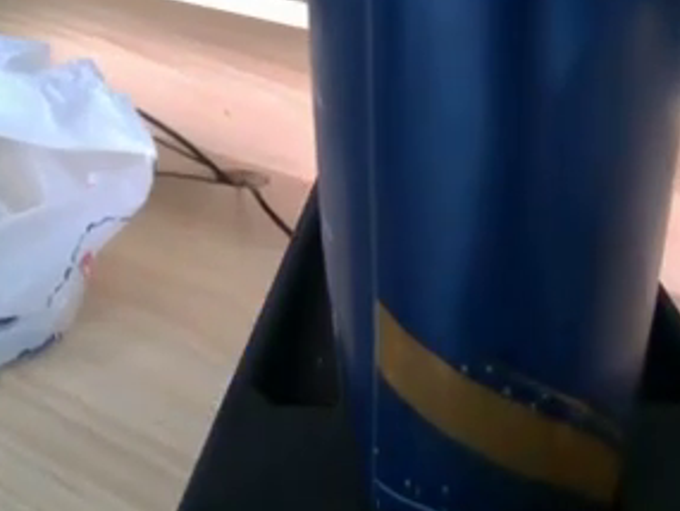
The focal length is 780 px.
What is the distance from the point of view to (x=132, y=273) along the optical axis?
0.526 metres

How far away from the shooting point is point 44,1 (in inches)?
30.52

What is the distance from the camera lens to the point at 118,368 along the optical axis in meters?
0.429

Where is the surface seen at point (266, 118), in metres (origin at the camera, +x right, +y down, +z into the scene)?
(-0.068, -0.126, 0.712)

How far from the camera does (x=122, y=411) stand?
39.8cm

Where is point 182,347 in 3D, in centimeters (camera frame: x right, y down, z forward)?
(-9.0, 5.2, 45.3)

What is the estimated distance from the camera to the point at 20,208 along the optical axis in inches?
18.53

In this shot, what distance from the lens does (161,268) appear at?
536 millimetres

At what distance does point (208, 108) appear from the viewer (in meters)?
0.737

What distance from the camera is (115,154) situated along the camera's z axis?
453 mm

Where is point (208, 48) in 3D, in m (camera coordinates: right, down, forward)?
(-0.120, -0.188, 0.703)

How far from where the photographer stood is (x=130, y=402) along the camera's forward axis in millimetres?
403

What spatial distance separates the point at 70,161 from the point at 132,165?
0.131ft

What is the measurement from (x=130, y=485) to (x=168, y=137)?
45.9 centimetres
